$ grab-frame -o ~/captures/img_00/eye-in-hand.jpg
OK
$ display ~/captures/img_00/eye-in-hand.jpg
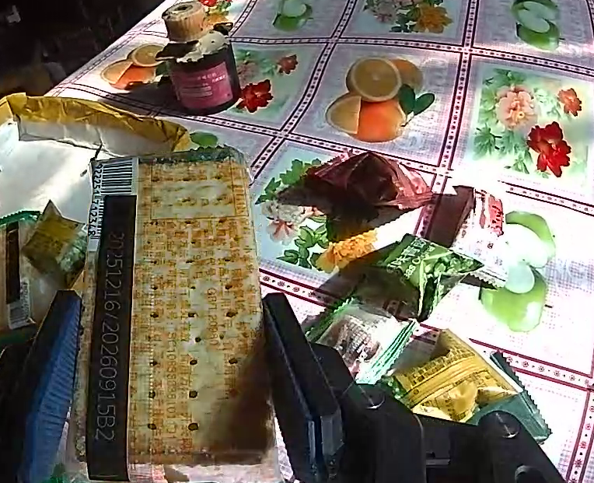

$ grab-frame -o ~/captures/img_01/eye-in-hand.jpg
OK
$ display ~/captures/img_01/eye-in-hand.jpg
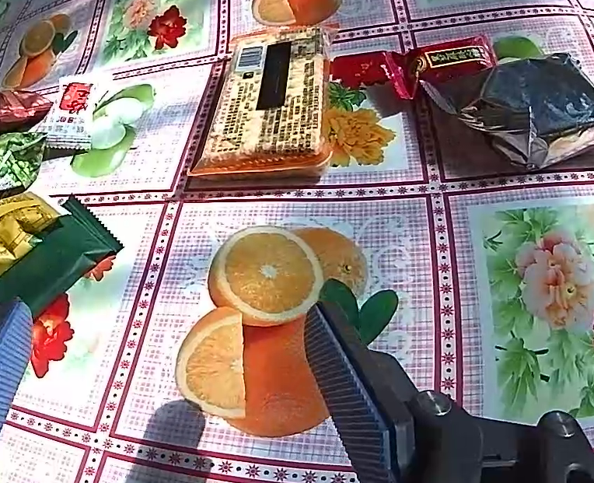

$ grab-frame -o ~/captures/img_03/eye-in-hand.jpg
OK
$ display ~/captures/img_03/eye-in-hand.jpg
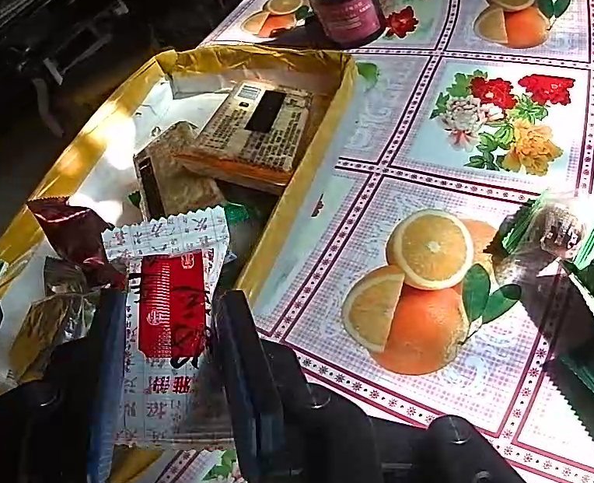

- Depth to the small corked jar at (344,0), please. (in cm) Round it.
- 34 centimetres.
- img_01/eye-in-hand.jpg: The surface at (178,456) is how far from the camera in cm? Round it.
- 16 centimetres.
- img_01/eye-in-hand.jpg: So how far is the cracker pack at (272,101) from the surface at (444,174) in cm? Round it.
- 9 centimetres.
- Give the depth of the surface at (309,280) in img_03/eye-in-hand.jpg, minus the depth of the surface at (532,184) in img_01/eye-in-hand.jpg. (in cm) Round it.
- 6 centimetres.
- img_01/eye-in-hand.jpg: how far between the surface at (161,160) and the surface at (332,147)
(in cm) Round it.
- 9 centimetres.
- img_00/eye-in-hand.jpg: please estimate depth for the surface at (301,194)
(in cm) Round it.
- 32 centimetres.
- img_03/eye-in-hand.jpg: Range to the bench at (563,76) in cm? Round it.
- 27 centimetres.
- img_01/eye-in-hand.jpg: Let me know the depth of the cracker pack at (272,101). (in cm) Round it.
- 23 centimetres.
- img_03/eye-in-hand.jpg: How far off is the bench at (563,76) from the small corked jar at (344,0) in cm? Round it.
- 18 centimetres.
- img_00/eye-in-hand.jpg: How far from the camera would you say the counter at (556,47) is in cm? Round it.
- 34 centimetres.
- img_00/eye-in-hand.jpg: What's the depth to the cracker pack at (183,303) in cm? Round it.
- 11 centimetres.
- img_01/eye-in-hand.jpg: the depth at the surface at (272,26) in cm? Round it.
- 30 centimetres.
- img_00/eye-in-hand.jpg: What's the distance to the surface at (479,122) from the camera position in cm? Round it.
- 33 centimetres.
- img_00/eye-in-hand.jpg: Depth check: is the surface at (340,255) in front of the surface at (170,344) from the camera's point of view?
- No.
